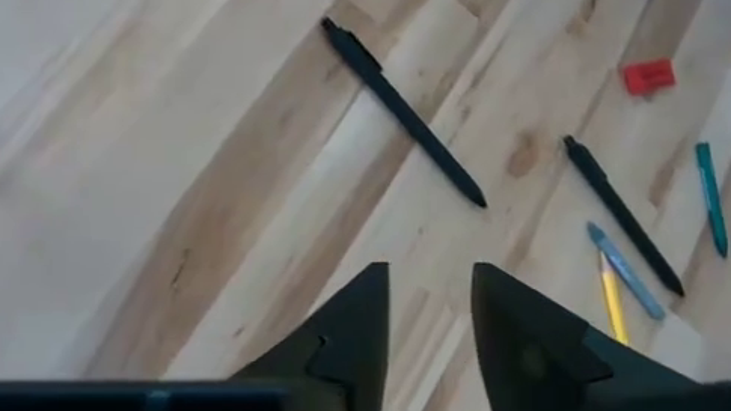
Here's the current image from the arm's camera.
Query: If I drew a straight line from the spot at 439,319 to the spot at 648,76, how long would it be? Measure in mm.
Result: Straight line: 237mm.
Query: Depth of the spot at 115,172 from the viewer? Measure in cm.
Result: 24.9cm or so.
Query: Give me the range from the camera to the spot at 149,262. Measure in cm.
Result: Somewhere near 25.0cm.
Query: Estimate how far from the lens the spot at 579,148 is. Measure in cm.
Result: The camera is 32.2cm from the spot at 579,148.
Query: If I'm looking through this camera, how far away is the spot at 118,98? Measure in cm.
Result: I'd estimate 25.2cm.
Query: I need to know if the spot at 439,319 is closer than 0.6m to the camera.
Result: yes
